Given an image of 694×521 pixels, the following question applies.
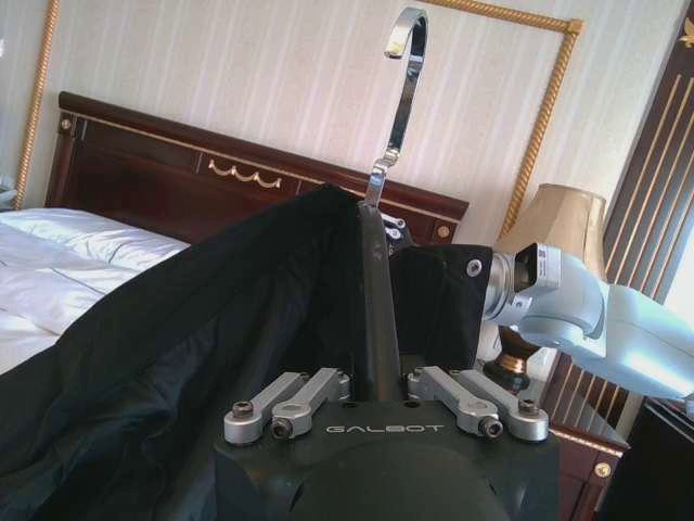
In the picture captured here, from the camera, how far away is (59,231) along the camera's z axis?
5.456 feet

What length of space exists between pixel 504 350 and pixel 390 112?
108.9 centimetres

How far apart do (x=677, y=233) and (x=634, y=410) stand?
746 millimetres

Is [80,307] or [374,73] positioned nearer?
[80,307]

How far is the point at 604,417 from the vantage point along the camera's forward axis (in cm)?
178.9

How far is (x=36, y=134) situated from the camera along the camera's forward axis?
6.992 ft

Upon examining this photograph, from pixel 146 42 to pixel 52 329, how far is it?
5.386ft

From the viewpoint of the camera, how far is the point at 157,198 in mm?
2013

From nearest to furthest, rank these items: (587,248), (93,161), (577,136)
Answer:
(587,248) → (577,136) → (93,161)

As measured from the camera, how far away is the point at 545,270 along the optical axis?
14.40 inches

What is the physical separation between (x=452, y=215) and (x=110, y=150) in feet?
5.343

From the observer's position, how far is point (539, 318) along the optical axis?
438 millimetres

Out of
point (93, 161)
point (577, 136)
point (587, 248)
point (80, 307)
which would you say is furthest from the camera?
point (93, 161)

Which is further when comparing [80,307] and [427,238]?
[427,238]

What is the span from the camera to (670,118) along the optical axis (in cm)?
166.6

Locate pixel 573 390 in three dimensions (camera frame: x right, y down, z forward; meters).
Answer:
(0.949, 0.529, 1.800)

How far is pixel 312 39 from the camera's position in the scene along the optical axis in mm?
1881

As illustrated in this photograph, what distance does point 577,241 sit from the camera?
4.686 feet

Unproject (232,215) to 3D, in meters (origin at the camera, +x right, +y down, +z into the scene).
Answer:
(-0.533, -0.229, 1.953)

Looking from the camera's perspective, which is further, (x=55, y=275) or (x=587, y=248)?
(x=587, y=248)

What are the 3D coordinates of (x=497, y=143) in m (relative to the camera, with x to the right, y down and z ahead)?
(0.623, -0.512, 1.793)

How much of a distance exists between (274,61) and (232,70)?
0.670ft

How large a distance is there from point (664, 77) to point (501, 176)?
707 mm
